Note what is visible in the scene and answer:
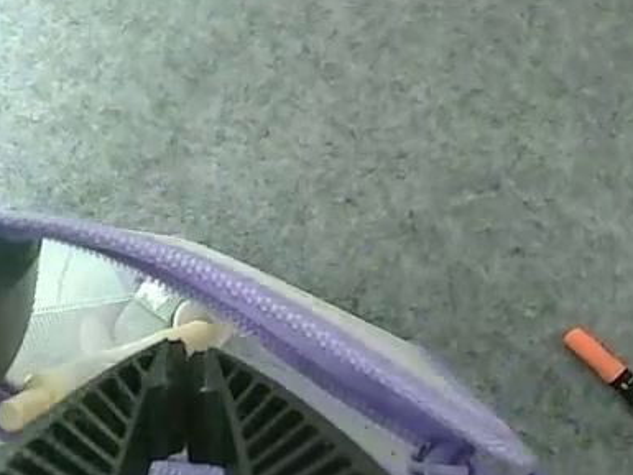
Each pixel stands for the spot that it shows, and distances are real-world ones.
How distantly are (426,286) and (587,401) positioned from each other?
82 millimetres

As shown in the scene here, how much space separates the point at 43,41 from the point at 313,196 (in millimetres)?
165

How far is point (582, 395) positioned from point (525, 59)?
0.544ft

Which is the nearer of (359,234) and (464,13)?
(359,234)

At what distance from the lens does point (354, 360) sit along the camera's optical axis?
0.436 ft

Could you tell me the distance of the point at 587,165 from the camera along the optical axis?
0.366 metres

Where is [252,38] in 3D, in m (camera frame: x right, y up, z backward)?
(-0.033, 0.103, -0.383)

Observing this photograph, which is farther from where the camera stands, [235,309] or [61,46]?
[61,46]

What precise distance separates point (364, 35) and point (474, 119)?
0.233ft

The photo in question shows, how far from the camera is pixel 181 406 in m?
0.122

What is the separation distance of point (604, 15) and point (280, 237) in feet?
0.665

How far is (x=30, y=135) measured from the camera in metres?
0.360

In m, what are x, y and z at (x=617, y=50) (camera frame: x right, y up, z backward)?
(0.149, 0.093, -0.387)

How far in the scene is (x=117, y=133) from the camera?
1.187 feet

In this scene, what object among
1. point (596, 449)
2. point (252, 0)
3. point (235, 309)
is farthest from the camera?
point (252, 0)

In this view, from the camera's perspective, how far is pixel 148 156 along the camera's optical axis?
359 millimetres

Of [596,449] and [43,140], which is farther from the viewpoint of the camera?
[43,140]

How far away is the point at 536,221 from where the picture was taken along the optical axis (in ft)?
1.166

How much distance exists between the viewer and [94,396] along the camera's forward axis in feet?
0.362

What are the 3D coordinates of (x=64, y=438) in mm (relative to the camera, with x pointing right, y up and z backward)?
(-35, -28, -101)

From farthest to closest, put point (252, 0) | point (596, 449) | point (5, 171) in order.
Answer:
point (252, 0) → point (5, 171) → point (596, 449)

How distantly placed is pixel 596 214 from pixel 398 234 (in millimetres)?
91

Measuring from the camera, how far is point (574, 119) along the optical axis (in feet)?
1.226
